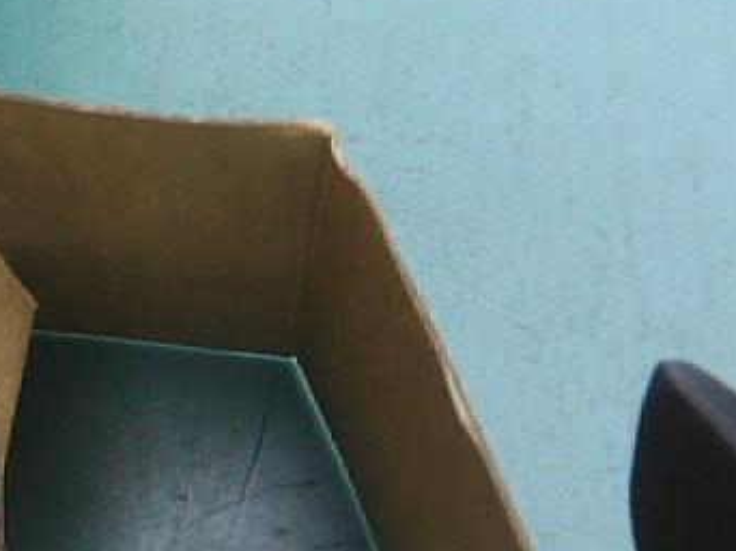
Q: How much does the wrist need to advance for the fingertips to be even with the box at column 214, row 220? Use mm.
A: 163
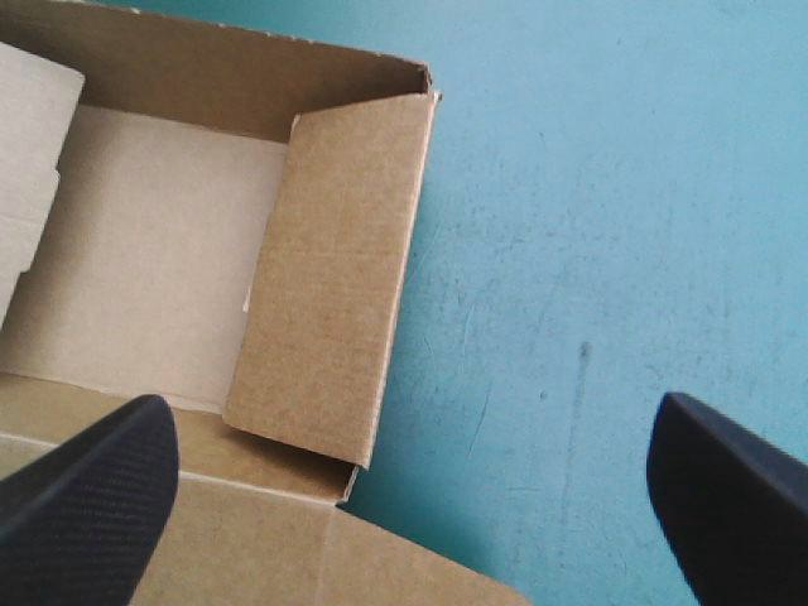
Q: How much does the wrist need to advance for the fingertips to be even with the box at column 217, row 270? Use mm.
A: 260
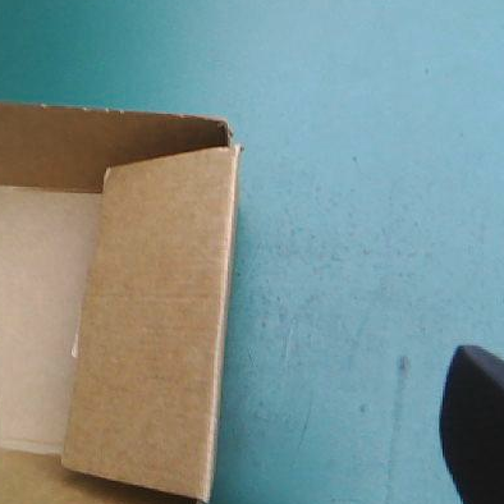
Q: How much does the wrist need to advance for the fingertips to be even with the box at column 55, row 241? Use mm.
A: 306
